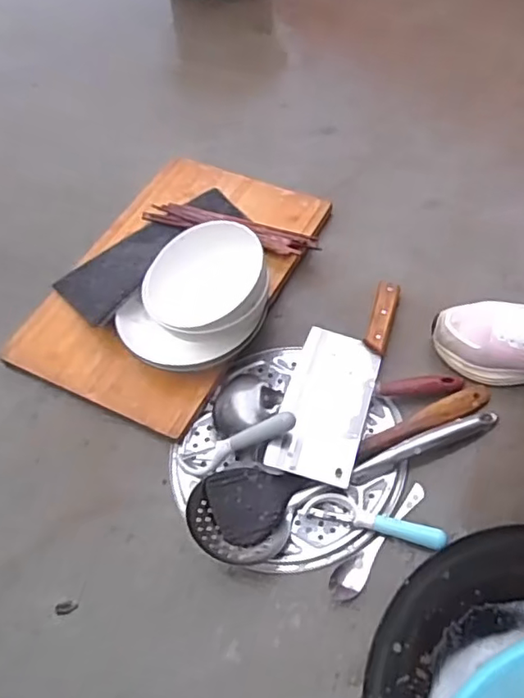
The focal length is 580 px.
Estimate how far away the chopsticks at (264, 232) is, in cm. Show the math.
Edge pixels: (152, 207), (316, 249)
Real span parallel to the image plane ≈ 25.8 cm
Apparent span = √((316 - 152)² + (249 - 207)²) = 169 px
Depth = focal length · real span / apparent span = 580 · 25.8 / 169 = 88.5 cm
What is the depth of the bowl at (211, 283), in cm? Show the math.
Edge pixels: (141, 285), (266, 284)
Real span parallel to the image plane ≈ 15.9 cm
Apparent span = √((266 - 141)² + (285 - 284)²) = 125 px
Depth = focal length · real span / apparent span = 580 · 15.9 / 125 = 73.8 cm
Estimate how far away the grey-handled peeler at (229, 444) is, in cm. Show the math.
Edge pixels: (182, 470), (295, 419)
Real span parallel to the image plane ≈ 14.7 cm
Apparent span = √((295 - 182)² + (470 - 419)²) = 124 px
Depth = focal length · real span / apparent span = 580 · 14.7 / 124 = 68.8 cm
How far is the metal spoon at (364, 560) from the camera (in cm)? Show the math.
Edge pixels: (425, 494), (332, 596)
Real span parallel to the image plane ≈ 15.6 cm
Apparent span = √((425 - 332)² + (596 - 494)²) = 138 px
Depth = focal length · real span / apparent span = 580 · 15.6 / 138 = 65.6 cm
